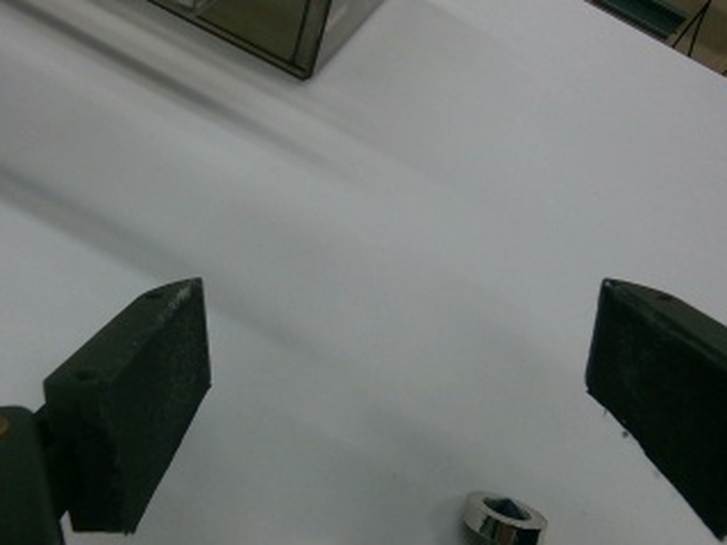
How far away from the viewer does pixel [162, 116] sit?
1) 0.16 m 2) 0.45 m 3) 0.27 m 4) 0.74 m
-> 1)
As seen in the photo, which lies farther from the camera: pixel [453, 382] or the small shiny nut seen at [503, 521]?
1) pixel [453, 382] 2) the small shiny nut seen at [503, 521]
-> 1)
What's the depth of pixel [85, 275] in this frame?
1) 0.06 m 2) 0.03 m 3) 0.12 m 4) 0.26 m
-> 3)
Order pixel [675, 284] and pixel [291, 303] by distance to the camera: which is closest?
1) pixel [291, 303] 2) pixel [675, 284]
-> 1)
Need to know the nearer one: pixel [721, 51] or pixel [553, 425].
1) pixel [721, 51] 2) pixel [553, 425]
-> 2)
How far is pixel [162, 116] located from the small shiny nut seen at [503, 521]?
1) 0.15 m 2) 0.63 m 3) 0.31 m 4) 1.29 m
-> 1)
